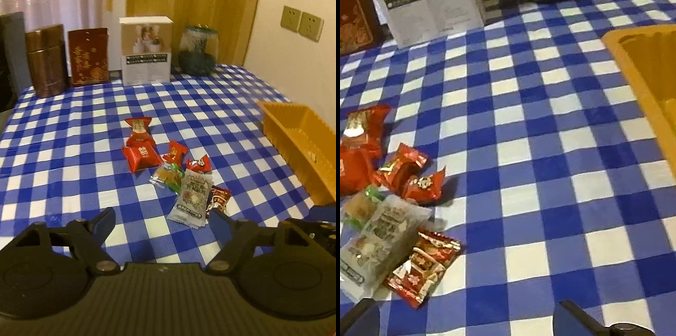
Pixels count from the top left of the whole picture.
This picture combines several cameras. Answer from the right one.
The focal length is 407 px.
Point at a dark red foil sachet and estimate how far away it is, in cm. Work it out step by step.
Pixel: (423, 269)
Opposite edges: (401, 297), (445, 236)
Size in pixels = sqrt((445 - 401)^2 + (297 - 236)^2) = 75 px
Actual size ≈ 5.2 cm
Depth = focal length * actual size / size in pixels = 407 * 5.2 / 75 = 28.2 cm
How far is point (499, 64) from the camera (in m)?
0.45
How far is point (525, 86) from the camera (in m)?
0.40
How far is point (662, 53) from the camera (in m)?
0.30
